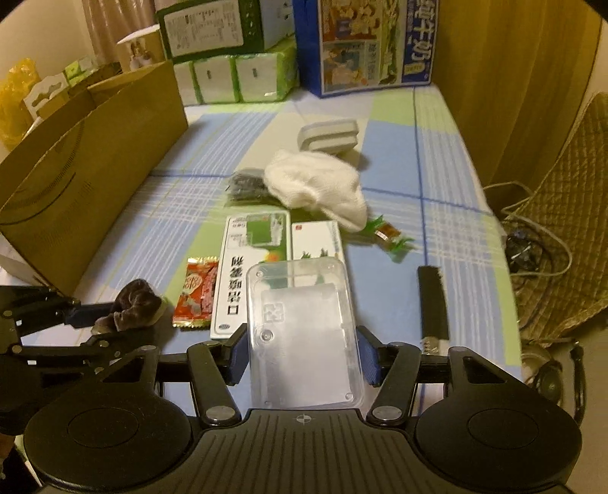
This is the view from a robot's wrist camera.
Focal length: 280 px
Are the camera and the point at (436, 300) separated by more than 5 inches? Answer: Yes
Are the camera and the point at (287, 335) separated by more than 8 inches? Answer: No
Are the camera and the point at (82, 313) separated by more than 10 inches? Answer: No
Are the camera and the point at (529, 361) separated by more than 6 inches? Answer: Yes
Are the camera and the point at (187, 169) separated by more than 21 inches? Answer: No
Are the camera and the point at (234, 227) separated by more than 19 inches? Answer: No
